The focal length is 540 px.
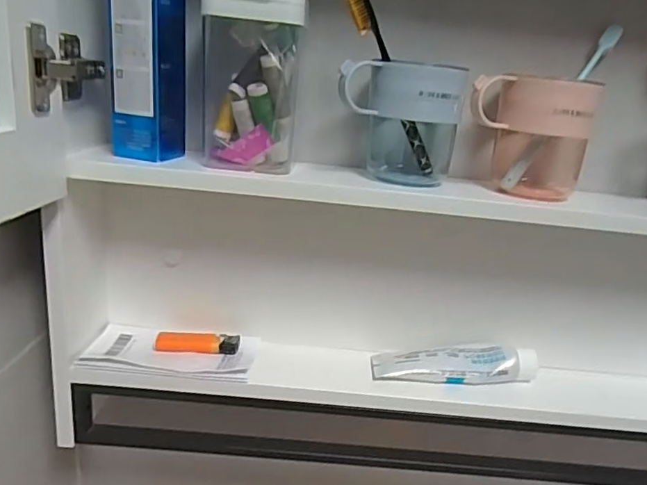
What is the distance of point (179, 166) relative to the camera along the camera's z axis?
47.0cm

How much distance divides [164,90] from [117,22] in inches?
2.40

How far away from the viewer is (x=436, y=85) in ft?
1.442

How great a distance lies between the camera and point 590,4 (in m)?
0.498

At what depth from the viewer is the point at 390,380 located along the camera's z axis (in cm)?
52.2

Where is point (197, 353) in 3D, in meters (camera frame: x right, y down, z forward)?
(-0.123, 0.108, 0.531)

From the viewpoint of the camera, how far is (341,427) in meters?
0.776

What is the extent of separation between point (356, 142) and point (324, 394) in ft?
0.802

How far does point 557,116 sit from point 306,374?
0.328 m

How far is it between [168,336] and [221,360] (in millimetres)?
60

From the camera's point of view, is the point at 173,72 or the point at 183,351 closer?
the point at 173,72

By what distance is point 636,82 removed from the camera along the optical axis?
0.512 meters

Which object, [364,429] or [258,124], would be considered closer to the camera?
[258,124]

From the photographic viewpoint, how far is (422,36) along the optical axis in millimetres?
572

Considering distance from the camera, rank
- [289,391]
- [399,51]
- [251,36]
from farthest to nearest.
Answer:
[399,51] > [289,391] > [251,36]

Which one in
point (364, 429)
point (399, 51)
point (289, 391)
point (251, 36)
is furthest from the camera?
point (364, 429)

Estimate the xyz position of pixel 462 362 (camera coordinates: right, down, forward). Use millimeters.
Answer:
(139, 120, 533)

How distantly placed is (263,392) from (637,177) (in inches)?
16.67

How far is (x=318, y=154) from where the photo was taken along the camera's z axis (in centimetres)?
54.3

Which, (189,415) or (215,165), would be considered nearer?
(215,165)

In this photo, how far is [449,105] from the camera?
447 mm

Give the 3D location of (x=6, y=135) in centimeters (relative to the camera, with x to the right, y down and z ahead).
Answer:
(-21.1, -7.2, 37.0)

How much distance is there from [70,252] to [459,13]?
1.453ft
